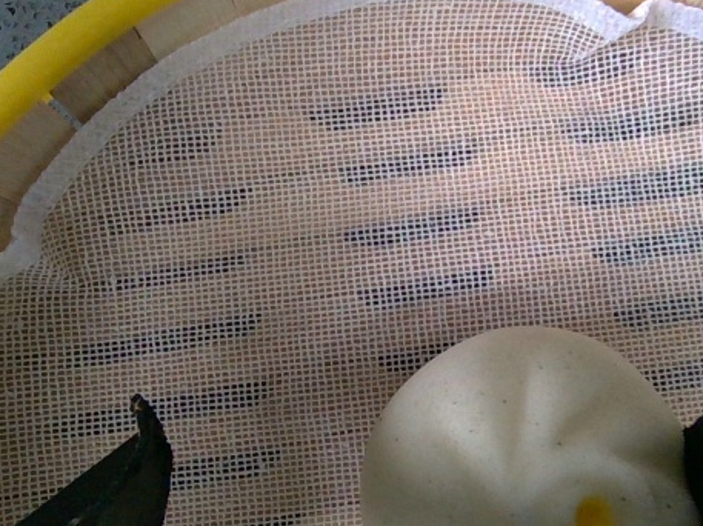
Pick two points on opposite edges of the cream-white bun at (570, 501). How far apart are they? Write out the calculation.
Real span ≈ 5.0 cm
Edge pixels: (360, 501), (693, 501)
Apparent span = 693 − 360 = 333 px
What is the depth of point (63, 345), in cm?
11.6
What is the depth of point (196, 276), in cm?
12.3
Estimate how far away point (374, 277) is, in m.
0.127
